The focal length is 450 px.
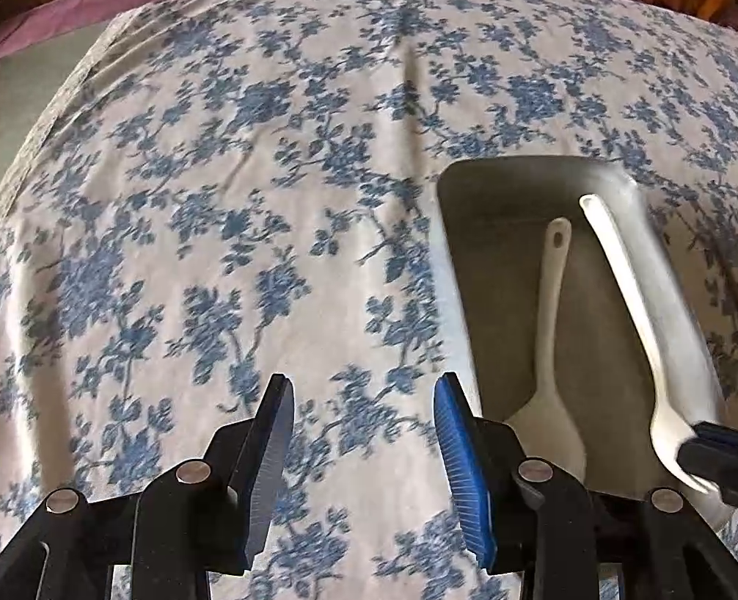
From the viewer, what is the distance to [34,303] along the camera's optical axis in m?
0.247

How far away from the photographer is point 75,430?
8.28 inches

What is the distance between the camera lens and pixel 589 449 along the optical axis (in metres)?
0.203

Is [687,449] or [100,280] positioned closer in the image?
[687,449]

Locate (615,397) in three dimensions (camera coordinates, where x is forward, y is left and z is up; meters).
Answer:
(0.214, -0.132, -0.054)

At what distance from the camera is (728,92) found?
1.204 feet

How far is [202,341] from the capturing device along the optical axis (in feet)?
0.782

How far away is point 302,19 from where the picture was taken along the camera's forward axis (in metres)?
0.409

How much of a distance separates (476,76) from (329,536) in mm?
361

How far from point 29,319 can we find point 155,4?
0.464 metres

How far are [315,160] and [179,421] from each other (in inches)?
7.59

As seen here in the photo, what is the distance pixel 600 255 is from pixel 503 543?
232mm

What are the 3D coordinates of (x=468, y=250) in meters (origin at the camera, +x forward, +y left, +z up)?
(0.258, -0.058, 0.029)

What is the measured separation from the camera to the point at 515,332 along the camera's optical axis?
235mm

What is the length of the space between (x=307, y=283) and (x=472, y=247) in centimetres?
9.8

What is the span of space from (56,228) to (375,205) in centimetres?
24.1

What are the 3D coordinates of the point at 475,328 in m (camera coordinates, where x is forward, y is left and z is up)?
(0.236, -0.056, -0.016)

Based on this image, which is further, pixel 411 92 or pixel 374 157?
pixel 411 92

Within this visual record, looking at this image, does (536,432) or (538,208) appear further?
(538,208)

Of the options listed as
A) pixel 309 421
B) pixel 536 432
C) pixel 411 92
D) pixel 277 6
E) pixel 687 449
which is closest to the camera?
pixel 687 449

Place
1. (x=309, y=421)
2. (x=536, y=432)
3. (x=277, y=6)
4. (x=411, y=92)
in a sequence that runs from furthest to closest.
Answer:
(x=277, y=6), (x=411, y=92), (x=309, y=421), (x=536, y=432)

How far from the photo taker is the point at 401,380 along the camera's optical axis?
0.226 m

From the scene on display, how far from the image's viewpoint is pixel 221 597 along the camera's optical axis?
172 millimetres
